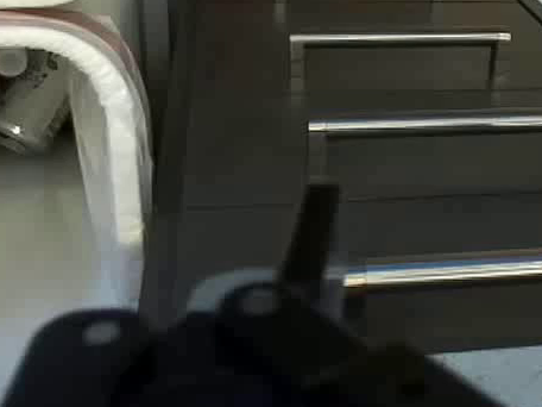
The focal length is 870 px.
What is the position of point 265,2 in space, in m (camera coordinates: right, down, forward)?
(-0.005, -0.187, 0.810)

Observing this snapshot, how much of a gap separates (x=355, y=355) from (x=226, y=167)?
0.434 m

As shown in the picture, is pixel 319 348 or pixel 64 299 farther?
pixel 64 299

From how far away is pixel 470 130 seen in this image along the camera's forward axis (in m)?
0.529

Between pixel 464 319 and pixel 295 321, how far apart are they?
0.302 m

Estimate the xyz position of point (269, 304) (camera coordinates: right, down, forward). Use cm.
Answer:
(0.0, 1.3, 11.7)

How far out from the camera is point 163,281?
43.0cm

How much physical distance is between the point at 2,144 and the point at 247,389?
0.515 m

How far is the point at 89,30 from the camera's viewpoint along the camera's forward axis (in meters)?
0.457

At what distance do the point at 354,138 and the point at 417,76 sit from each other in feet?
0.418

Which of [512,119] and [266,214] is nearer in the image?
[266,214]

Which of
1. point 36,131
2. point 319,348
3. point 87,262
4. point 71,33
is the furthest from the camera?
point 36,131

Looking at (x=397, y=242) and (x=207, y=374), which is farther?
(x=397, y=242)

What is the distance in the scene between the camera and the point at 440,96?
2.026ft

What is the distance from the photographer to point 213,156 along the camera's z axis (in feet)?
1.776

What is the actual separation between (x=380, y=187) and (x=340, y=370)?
413 millimetres

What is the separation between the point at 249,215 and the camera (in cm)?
48.2

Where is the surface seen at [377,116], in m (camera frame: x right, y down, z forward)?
(0.065, -0.053, 0.530)

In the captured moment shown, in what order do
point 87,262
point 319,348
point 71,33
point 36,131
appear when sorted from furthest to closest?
point 36,131
point 87,262
point 71,33
point 319,348

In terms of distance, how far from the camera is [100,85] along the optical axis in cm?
46.2

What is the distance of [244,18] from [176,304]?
1.359 feet

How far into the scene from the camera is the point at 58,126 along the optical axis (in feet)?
2.006

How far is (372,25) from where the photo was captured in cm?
76.1
